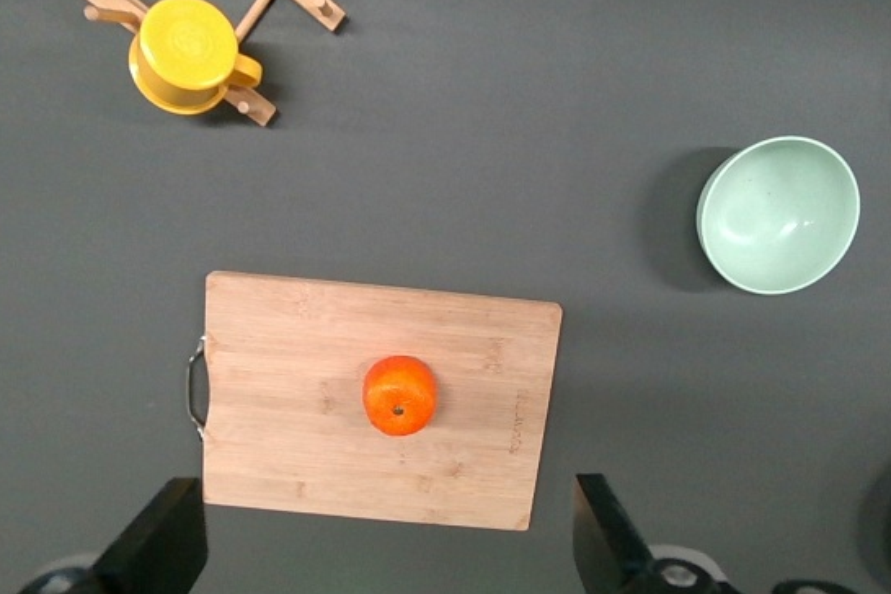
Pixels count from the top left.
(1) How wide must the gripper open to fit around the orange? (in centimetres) Reply in plain English.
Solution: About 6.5 cm.
(2) how wide the wooden cutting board is? (in centimetres) Reply in plain English.
Solution: Probably around 32.7 cm.
(3) Next, the distance between the orange at (398,394) and the wooden cutting board at (292,443). (in centimetres) Reply in plain English.
Solution: Around 14.3 cm.
